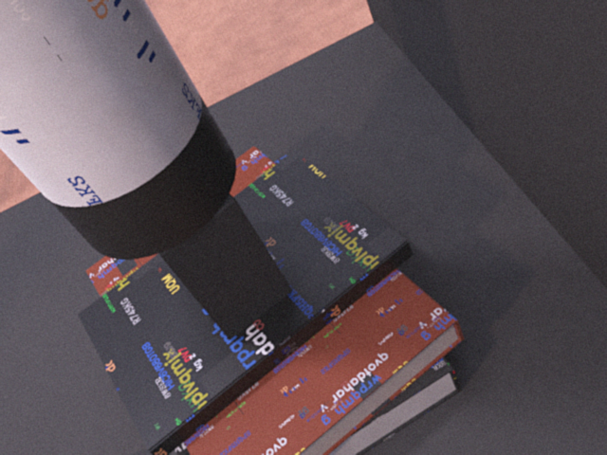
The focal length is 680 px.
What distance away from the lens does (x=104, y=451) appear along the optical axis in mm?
433

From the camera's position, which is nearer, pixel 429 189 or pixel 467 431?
pixel 467 431

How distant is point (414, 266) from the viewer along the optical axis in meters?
0.441

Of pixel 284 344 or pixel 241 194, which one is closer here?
pixel 284 344

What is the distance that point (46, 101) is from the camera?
0.258m

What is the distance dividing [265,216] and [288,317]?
0.083m

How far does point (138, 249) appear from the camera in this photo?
0.322 m

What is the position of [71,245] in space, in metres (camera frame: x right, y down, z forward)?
(-0.198, 0.015, 0.581)

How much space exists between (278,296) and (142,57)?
16.0cm

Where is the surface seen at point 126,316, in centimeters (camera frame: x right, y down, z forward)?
(-10.9, 5.5, 42.0)

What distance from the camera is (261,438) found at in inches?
13.74

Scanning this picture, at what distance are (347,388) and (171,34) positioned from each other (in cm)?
221.6

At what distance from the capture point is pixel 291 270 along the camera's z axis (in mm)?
397

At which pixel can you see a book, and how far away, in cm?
(189, 350), 38.6 cm

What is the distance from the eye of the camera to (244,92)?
2.092ft

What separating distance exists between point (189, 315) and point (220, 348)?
0.117ft

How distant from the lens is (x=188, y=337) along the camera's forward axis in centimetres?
39.2

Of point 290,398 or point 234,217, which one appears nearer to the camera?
point 234,217
